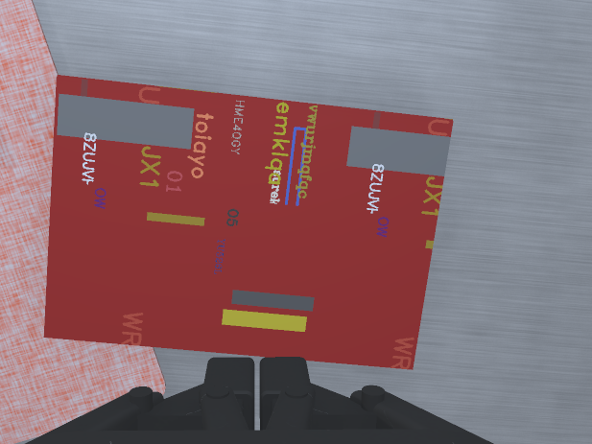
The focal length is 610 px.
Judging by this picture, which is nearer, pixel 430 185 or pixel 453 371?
pixel 430 185

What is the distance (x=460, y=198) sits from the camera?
418mm

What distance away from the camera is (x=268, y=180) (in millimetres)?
367

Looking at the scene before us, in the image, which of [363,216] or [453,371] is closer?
[363,216]

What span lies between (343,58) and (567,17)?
0.479 feet

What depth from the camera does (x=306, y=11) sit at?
386mm

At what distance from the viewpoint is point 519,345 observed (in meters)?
0.441

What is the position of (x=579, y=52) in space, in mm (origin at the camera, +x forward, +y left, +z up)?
(407, -183, 110)

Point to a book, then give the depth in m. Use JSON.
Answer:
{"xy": [240, 223], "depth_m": 0.370}

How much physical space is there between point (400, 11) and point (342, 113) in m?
0.084

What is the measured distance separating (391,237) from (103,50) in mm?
215

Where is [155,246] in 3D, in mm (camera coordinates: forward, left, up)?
(368, 85, -15)

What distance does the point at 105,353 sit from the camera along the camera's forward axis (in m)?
0.412

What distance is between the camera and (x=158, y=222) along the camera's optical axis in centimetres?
36.6

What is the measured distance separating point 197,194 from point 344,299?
0.113 m

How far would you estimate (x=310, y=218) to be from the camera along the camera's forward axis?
37.4cm

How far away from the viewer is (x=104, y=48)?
0.378 m
